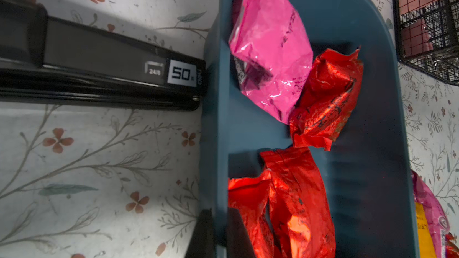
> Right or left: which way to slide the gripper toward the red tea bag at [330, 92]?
right
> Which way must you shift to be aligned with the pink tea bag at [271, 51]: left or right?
right
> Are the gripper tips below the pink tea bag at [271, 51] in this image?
yes
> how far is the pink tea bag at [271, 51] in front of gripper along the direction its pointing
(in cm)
4.5 centimetres
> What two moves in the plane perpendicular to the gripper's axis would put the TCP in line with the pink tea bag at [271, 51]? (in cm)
3.1 centimetres right, 7.0 centimetres up
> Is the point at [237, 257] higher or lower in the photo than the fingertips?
lower
